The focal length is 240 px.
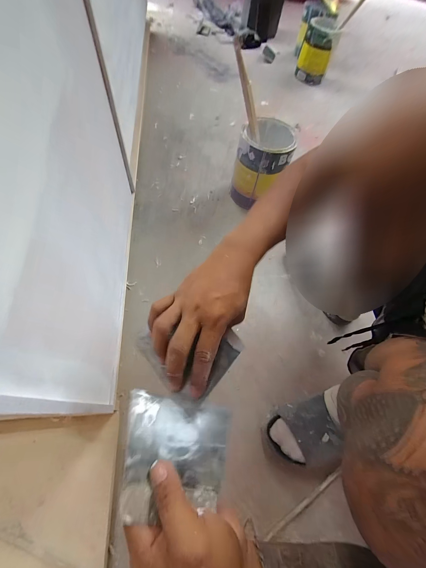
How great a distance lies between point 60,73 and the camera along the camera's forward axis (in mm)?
397

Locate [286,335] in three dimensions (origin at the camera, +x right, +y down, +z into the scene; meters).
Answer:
(0.191, 0.132, 0.619)

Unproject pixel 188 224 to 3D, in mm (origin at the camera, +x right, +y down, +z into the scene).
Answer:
(-79, -188, 762)

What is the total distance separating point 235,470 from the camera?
18.61 inches

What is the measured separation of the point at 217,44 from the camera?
1.614 metres

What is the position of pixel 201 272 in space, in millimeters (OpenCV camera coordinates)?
(-14, -14, 283)

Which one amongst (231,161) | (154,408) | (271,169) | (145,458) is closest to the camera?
(145,458)

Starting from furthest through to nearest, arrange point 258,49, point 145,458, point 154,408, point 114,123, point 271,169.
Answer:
point 258,49 > point 271,169 > point 114,123 > point 154,408 > point 145,458

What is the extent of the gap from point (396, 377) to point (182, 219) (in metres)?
0.681

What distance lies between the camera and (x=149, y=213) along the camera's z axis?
0.775m

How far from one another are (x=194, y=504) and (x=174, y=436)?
2.12 inches

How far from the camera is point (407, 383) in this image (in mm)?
194

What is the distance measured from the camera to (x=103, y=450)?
0.452 meters

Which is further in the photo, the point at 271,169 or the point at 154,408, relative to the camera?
the point at 271,169

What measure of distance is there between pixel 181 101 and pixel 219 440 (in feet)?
4.110

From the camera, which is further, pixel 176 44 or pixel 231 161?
pixel 176 44

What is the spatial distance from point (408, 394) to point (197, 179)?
87.4 cm

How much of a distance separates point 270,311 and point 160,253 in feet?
1.154

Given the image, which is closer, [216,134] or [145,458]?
[145,458]

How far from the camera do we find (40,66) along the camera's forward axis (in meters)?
0.387

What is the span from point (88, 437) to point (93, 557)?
0.551ft

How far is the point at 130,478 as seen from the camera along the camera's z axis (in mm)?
200

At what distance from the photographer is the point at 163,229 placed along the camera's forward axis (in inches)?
29.29
